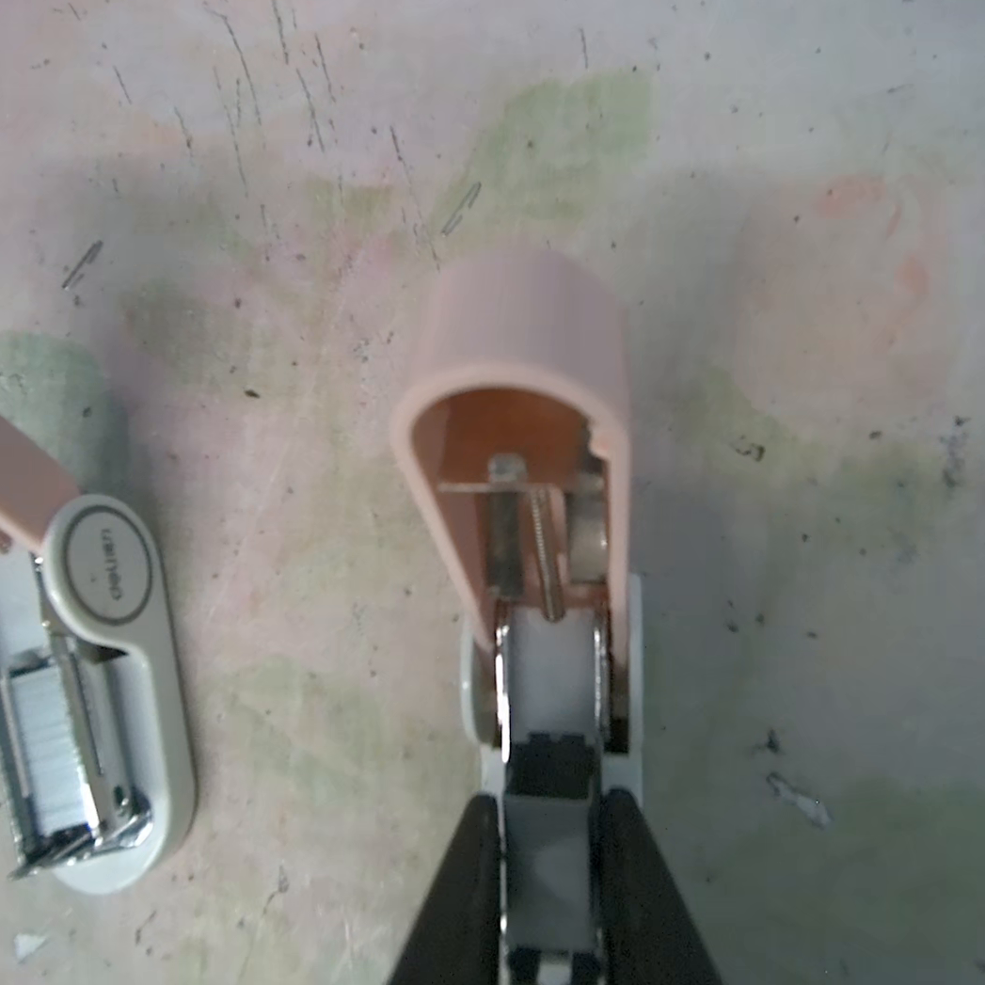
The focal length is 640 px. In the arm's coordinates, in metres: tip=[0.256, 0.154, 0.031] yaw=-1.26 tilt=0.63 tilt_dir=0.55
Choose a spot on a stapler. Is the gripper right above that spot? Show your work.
Stapler: at (51, 552)
Spot straight below the gripper: (533, 828)
Offset right in the picture ~ -0.081 m
Offset up in the picture ~ 0.039 m
Picture right, in the arm's axes = (cos(yaw), sin(yaw)) = (cos(-1.26), sin(-1.26)) = (0.306, -0.952)
Picture up, in the arm's axes = (-sin(yaw), cos(yaw)) = (0.952, 0.306)
Move = offset right * picture right + offset up * picture up = -0.081 * (0.306, -0.952) + 0.039 * (0.952, 0.306) = (0.012, 0.089) m
Target = tip + move = (0.256, 0.154) + (0.012, 0.089) = (0.268, 0.243) m
Length of the move = sqrt(0.012**2 + 0.089**2) = 0.090 m
Lined up (within 0.02 m)? 0.090 >= 0.02, so no
